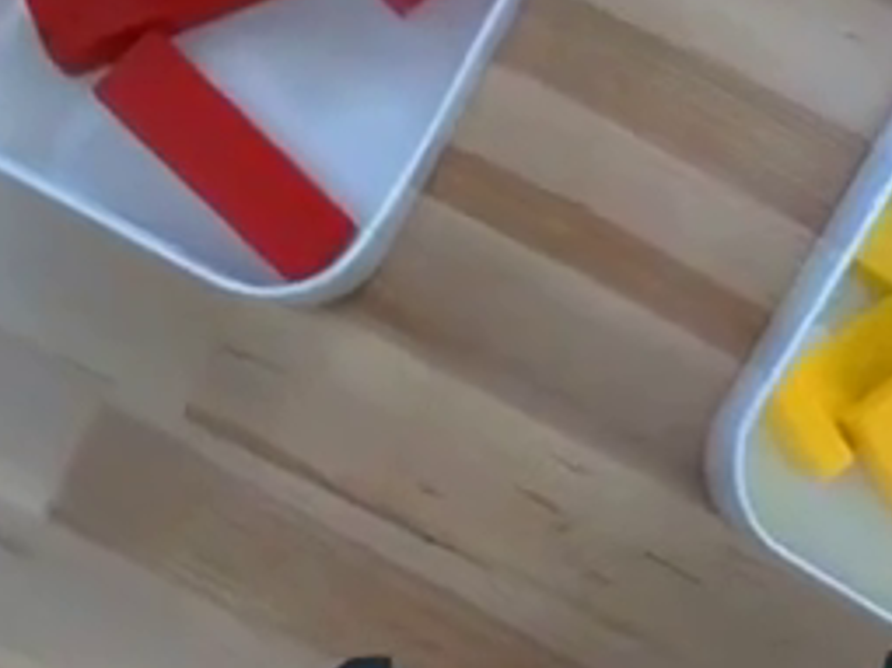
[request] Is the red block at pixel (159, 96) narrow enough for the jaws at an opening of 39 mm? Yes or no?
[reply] Yes.
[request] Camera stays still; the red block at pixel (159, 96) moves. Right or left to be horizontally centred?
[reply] Right.
